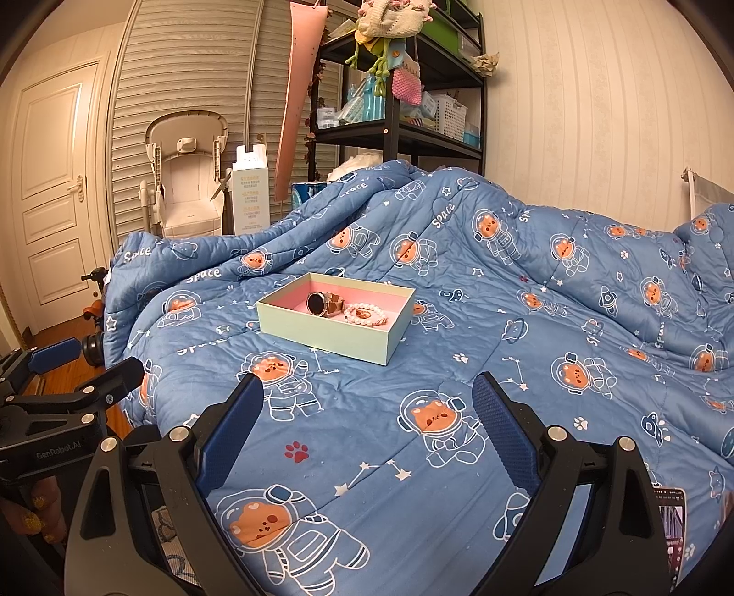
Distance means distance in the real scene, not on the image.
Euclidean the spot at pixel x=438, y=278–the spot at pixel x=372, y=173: 0.347m
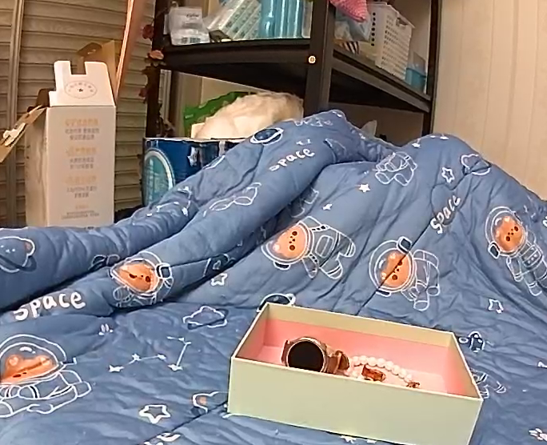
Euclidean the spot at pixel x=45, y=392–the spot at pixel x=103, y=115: 0.534m
